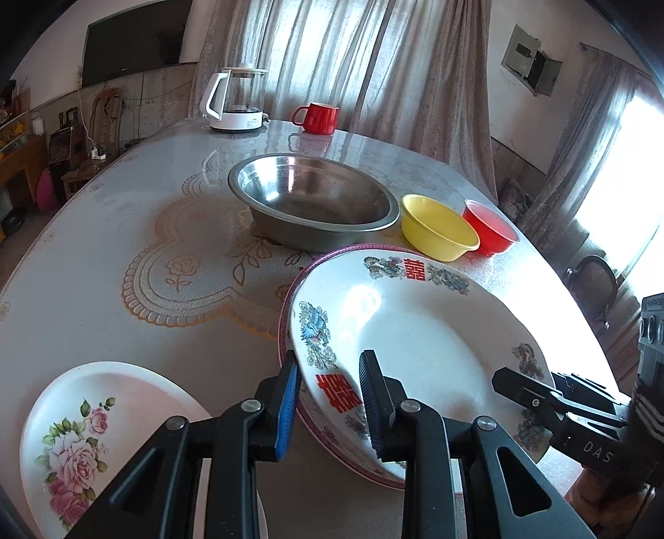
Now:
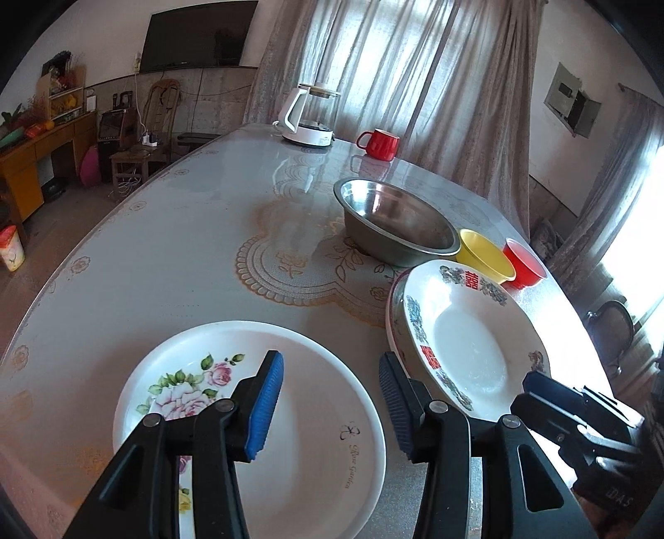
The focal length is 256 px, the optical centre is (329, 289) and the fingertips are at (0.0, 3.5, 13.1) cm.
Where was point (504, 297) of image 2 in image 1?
[465, 284]
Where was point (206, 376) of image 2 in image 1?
[87, 423]
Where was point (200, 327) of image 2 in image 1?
[65, 373]
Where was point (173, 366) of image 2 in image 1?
[56, 415]
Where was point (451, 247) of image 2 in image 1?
[386, 217]
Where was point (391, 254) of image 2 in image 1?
[306, 240]
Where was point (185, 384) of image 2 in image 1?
[72, 433]
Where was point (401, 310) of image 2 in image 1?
[290, 323]
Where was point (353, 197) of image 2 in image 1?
[259, 178]
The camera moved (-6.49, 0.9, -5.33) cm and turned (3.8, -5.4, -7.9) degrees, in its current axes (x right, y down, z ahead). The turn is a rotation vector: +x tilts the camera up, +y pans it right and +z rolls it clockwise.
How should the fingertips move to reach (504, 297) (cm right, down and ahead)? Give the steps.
In image 1: (465, 284)
Lens distortion: too large to triangulate
Estimated depth ≈ 25.7 cm
Right of the camera ≈ 21.1 cm
Down from the camera ≈ 1.0 cm
From the fingertips = (right, down, depth) - fingertips = (21.1, 1.0, 25.7) - (0.0, 3.5, 13.1) = (21.1, -2.5, 12.6) cm
Would closing now pinch that exact spot? no
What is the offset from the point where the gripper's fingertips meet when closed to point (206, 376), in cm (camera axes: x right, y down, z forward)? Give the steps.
In image 1: (87, 423)
Lens distortion: too large to triangulate
Estimated depth ≈ 14.1 cm
Right of the camera ≈ -7.7 cm
Down from the camera ≈ 5.5 cm
From the fingertips = (right, down, depth) - fingertips = (-7.7, 5.5, 14.1) - (0.0, 3.5, 13.1) = (-7.7, 2.0, 1.0) cm
Would closing now pinch that exact spot? no
